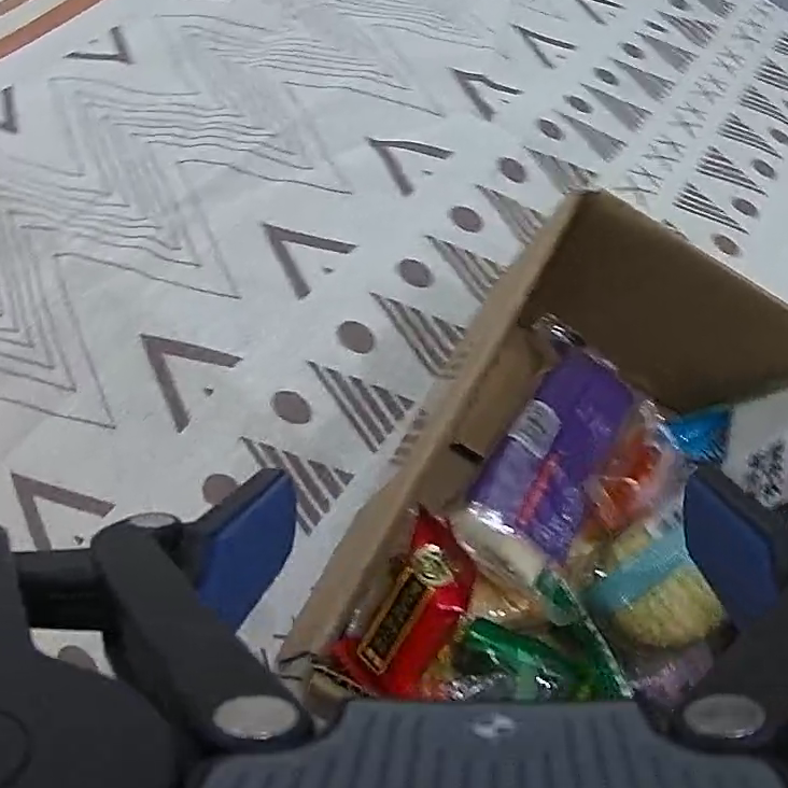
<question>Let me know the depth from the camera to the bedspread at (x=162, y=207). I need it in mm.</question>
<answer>Maybe 353 mm.</answer>
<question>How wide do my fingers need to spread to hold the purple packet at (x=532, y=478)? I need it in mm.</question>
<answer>It's about 35 mm across.</answer>
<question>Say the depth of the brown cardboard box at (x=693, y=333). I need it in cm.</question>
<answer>The camera is 31.8 cm from the brown cardboard box at (x=693, y=333).</answer>
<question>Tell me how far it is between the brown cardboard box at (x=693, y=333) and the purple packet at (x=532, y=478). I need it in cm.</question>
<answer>It comes to 9.7 cm.</answer>
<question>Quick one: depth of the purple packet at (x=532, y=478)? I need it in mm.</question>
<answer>It's about 267 mm away.</answer>
